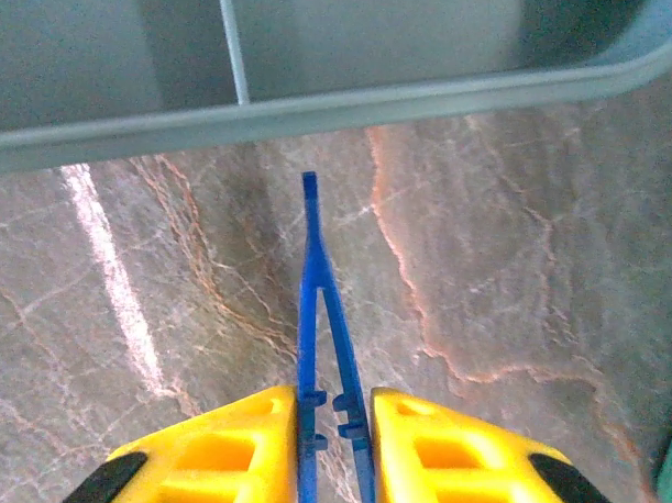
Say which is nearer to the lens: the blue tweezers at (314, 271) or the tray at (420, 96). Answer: The nearer one is the tray.
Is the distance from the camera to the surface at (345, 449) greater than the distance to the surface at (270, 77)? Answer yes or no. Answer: yes
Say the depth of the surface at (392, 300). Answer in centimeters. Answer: Roughly 10.5 cm from the viewpoint.
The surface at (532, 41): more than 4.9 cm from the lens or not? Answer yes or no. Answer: yes
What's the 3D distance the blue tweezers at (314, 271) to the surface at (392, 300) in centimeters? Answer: My estimate is 3.0 cm.
